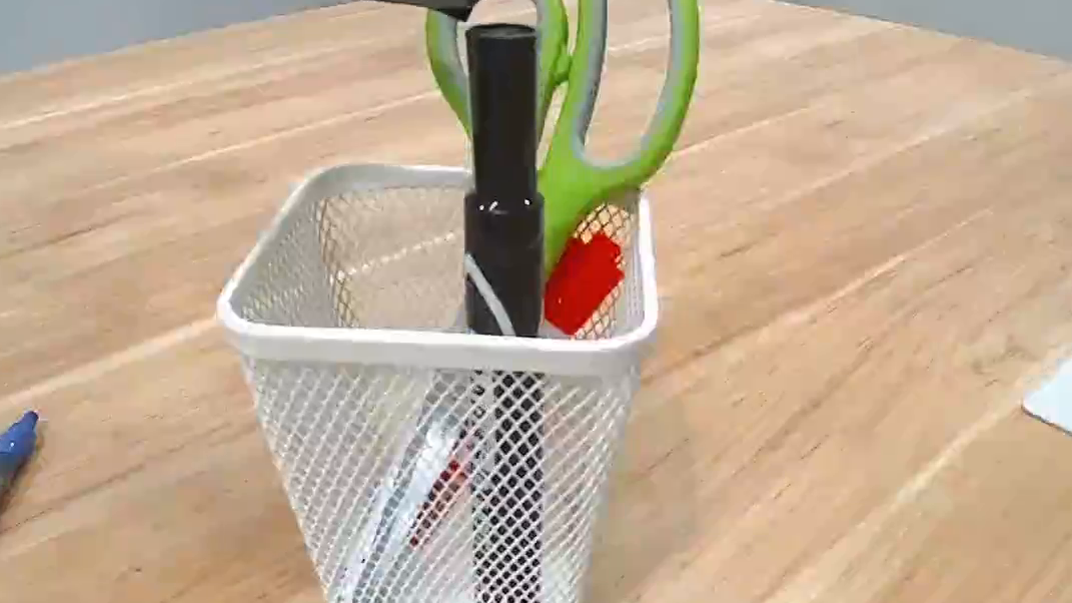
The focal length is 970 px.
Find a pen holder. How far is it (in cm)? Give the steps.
Position in the image: (443, 460)
Edges: (252, 395), (626, 419)
Size in pixels = √((626 − 252)² + (419 − 395)²) = 375 px
True size ≈ 8.3 cm
Depth = focal length × true size / size in pixels = 970 × 8.3 / 375 = 21.5 cm
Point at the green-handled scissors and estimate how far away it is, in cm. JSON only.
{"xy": [577, 184], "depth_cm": 25.7}
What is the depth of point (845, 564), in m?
0.30
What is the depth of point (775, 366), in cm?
39.7
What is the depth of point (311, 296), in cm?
26.1
